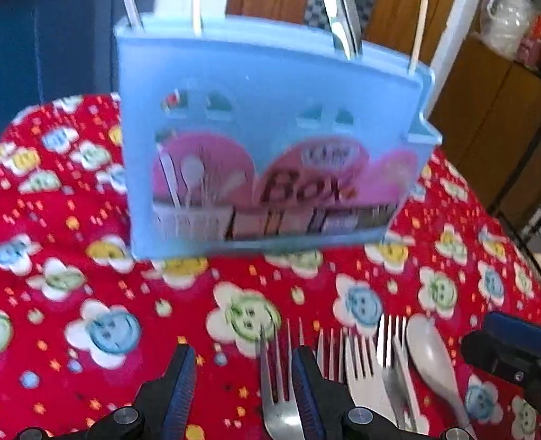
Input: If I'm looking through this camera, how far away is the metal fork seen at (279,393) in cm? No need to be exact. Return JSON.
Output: {"result_cm": 14}
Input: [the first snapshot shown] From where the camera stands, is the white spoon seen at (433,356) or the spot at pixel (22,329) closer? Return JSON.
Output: {"result": "spot at pixel (22,329)"}
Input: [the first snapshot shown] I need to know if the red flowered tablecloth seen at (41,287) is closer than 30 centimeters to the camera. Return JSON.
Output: {"result": true}
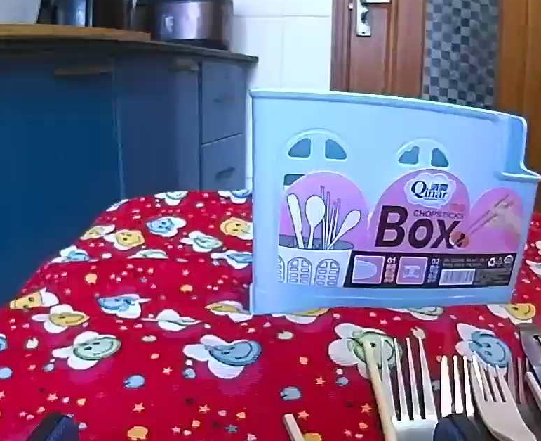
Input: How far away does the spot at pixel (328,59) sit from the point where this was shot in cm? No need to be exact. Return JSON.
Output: {"result_cm": 140}
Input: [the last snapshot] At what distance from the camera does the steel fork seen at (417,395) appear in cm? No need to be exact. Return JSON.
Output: {"result_cm": 18}
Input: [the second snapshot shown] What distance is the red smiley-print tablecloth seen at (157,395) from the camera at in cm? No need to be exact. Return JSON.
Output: {"result_cm": 18}
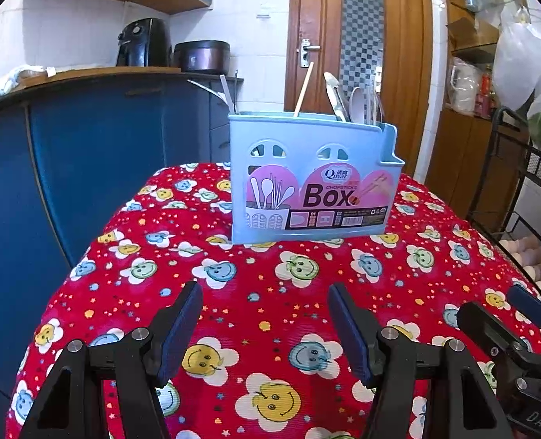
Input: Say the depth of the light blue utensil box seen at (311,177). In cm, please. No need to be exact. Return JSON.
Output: {"result_cm": 22}
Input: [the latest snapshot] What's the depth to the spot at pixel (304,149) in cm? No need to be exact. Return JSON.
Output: {"result_cm": 21}
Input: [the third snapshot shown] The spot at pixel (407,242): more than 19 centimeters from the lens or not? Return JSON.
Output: {"result": true}
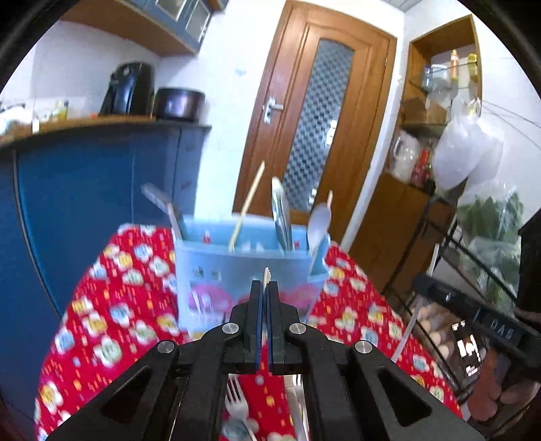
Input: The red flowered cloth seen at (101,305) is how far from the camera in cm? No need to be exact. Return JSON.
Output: {"result_cm": 22}
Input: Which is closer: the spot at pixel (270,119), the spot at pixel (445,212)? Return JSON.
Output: {"result": "spot at pixel (445,212)"}
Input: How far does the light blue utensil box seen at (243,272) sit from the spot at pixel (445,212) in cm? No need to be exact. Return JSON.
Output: {"result_cm": 84}
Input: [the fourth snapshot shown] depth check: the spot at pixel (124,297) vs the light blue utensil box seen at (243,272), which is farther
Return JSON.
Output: {"result": "spot at pixel (124,297)"}
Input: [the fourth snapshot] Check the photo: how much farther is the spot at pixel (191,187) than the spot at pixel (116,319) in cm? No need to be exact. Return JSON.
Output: {"result_cm": 112}
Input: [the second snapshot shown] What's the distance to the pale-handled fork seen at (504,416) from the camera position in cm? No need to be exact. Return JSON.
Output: {"result_cm": 17}
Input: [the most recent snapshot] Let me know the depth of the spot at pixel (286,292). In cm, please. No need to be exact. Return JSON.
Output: {"result_cm": 24}
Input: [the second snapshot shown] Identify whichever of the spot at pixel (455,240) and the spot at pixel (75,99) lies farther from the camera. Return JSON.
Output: {"result": "spot at pixel (75,99)"}
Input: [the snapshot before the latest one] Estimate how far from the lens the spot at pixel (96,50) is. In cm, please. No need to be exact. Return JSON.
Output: {"result_cm": 69}
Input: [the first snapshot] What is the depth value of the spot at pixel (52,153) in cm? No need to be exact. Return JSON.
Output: {"result_cm": 26}
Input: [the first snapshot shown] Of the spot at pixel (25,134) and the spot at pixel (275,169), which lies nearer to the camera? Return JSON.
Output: {"result": "spot at pixel (275,169)"}
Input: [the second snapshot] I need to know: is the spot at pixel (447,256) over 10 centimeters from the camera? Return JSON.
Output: {"result": true}
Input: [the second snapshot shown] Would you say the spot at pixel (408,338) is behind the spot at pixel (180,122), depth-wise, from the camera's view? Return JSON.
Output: {"result": false}
